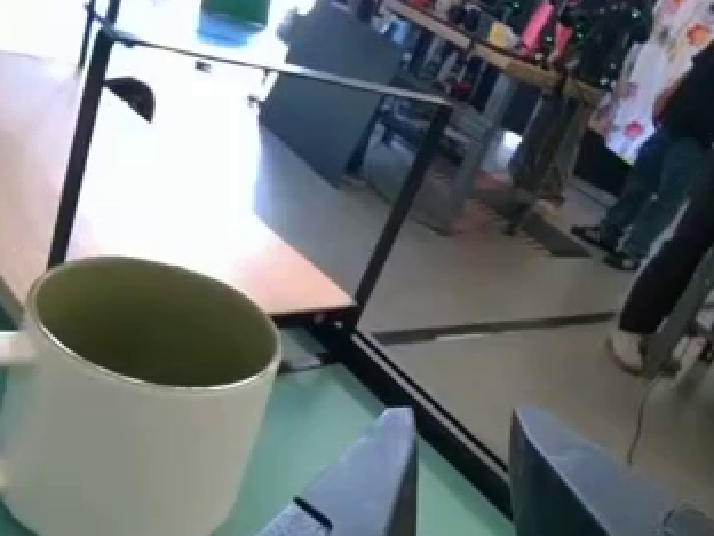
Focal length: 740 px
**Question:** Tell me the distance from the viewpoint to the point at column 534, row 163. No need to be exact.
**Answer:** I'd say 3.3 m.

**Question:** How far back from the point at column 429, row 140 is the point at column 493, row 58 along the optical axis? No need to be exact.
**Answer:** Around 2.1 m deeper.

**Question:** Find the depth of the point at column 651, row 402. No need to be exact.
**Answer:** Its depth is about 2.4 m.

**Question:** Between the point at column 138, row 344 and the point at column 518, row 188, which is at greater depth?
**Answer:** That would be the point at column 518, row 188.

